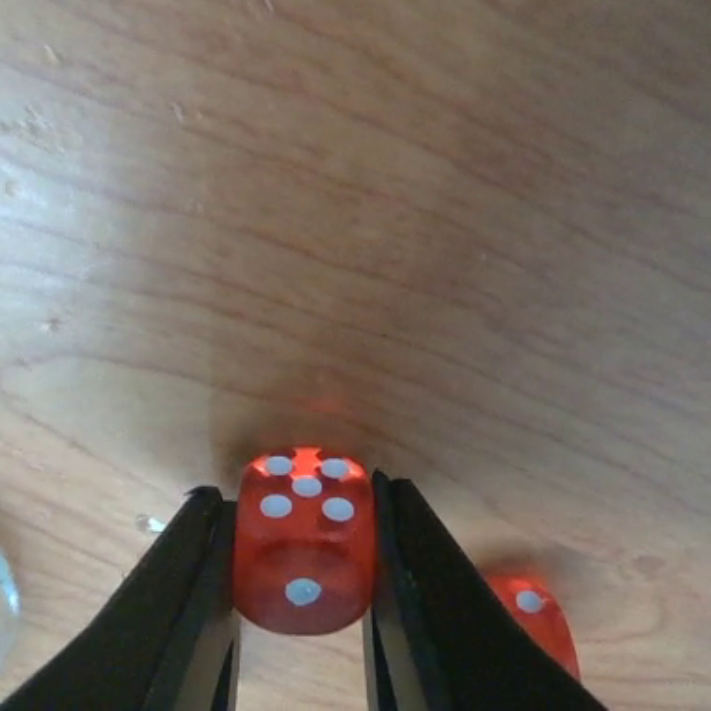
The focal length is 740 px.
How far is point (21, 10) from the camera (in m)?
0.073
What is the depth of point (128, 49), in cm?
7.5
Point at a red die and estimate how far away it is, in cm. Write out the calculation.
Position in the image: (305, 500)
Opposite edges: (304, 448), (304, 633)
Span in the image = 633 − 448 = 185 px
Real span ≈ 2.2 cm
Depth = focal length × real span / span in the image = 740 × 2.2 / 185 = 8.8 cm
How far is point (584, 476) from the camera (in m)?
0.097
